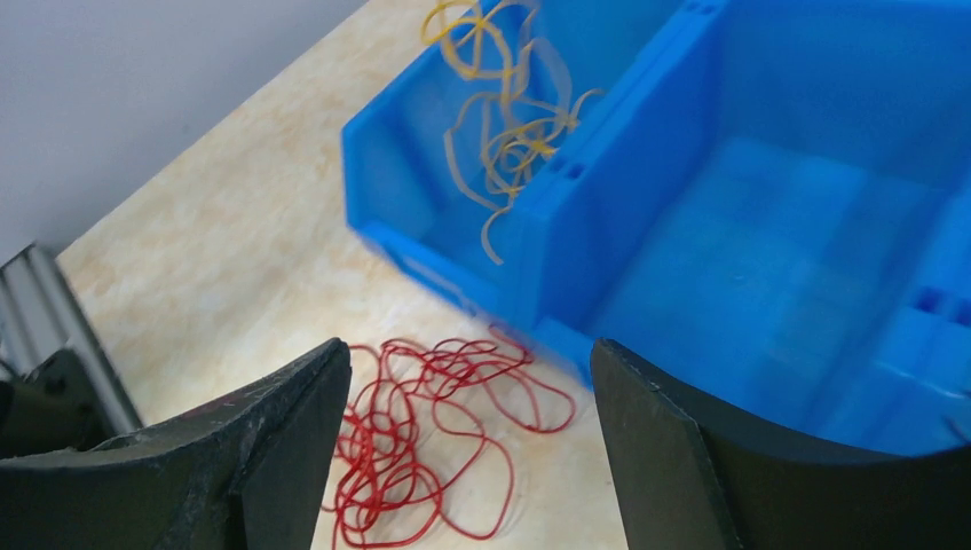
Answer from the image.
How far does the arm still need to advance before the fingertips are even with the blue bin seen at (x=740, y=224) in mm? Reply in plain English.

Approx. 154 millimetres.

Need the left-right offset of the blue bin seen at (x=740, y=224) wrt the fingertips. Give it in mm. Reply in plain English.

171 millimetres right to line up with the blue bin seen at (x=740, y=224).

